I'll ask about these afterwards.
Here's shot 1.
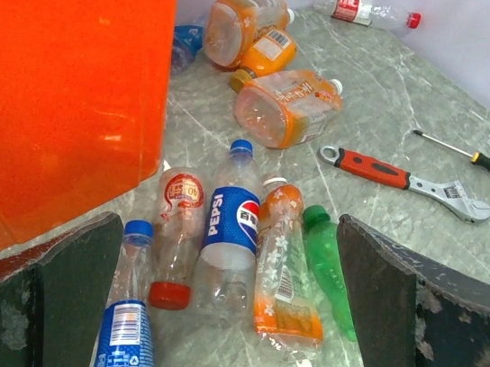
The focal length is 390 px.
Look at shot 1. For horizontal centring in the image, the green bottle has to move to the left.
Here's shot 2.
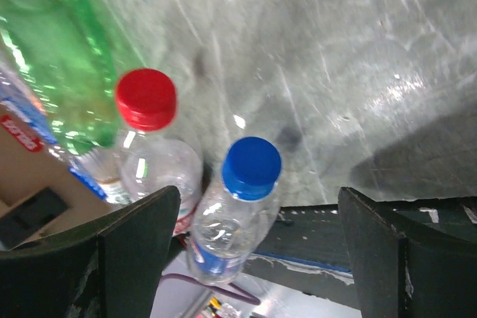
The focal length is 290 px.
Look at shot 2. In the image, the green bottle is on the left.
